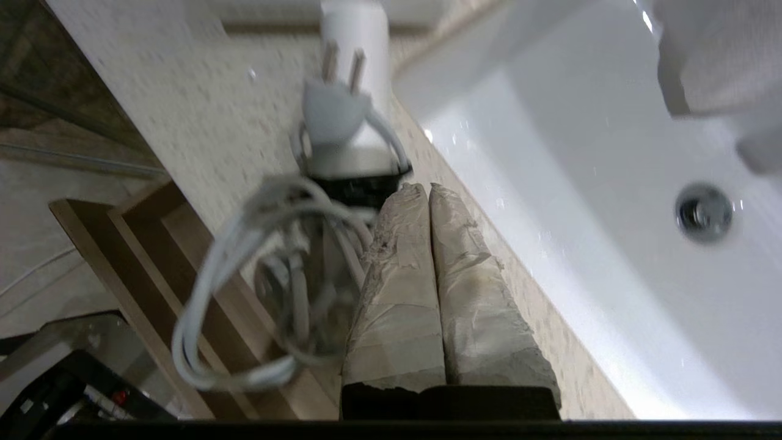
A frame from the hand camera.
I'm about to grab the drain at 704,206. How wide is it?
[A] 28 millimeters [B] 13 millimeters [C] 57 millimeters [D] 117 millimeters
C
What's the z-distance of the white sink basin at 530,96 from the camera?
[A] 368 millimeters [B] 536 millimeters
A
